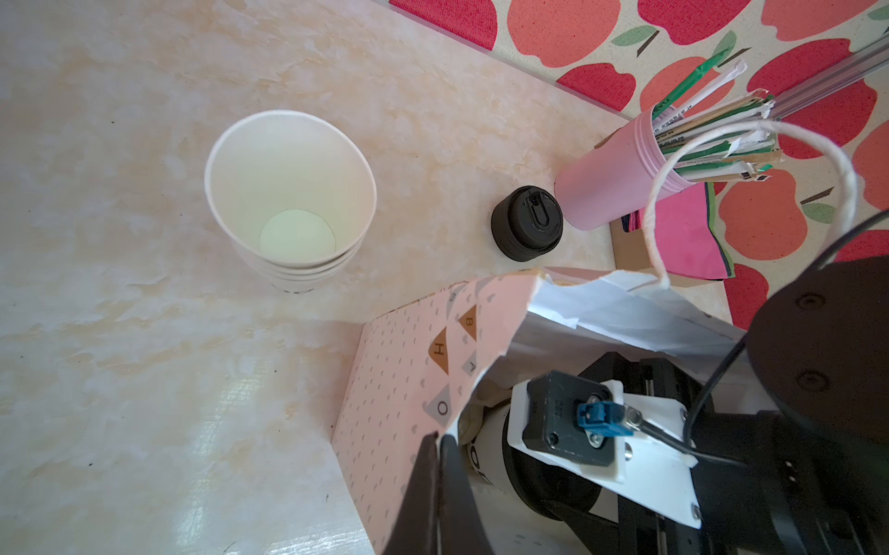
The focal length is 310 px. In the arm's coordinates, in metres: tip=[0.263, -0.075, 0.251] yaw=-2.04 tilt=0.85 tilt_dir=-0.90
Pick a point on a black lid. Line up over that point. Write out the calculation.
Black lid: at (526, 218)
Spot straight below the gripper: (334, 393)
Gap right in the picture: about 0.208 m
Gap up in the picture: about 0.191 m
Picture right, in the arm's axes = (cos(yaw), sin(yaw)) = (cos(-2.04), sin(-2.04)) = (-0.452, -0.892)
Picture up, in the arm's axes = (-sin(yaw), cos(yaw)) = (0.892, -0.452)
Move = gap right * picture right + gap up * picture up = 0.208 * (-0.452, -0.892) + 0.191 * (0.892, -0.452) = (0.076, -0.272) m
New position = tip + move = (0.263, -0.075) + (0.076, -0.272) = (0.339, -0.347) m
Distance to move = sqrt(0.076^2 + (-0.272)^2) = 0.282 m
Lined up before the move (within 0.02 m)? 0.282 >= 0.02, so no
